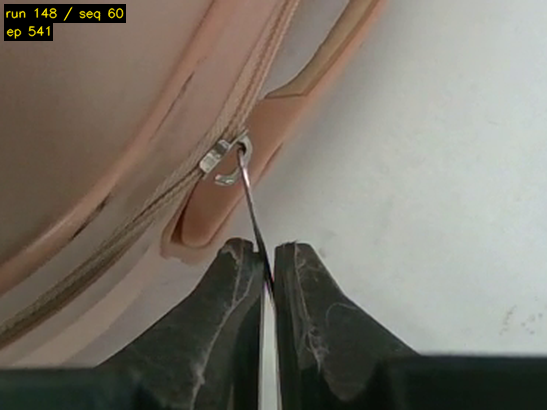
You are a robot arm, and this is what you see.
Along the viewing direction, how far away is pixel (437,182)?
It's about 0.271 m away.
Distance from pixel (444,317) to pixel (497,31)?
About 0.144 m apart.
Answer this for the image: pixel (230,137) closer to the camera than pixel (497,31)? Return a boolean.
true
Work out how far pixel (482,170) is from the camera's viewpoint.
Its depth is about 0.275 m.
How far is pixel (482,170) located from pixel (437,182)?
roughly 0.022 m
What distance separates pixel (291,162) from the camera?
Roughly 0.264 m.
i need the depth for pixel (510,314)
I'd estimate 0.255 m.
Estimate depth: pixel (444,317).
I'd estimate 0.251 m.
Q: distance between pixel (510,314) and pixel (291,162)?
Around 0.107 m.
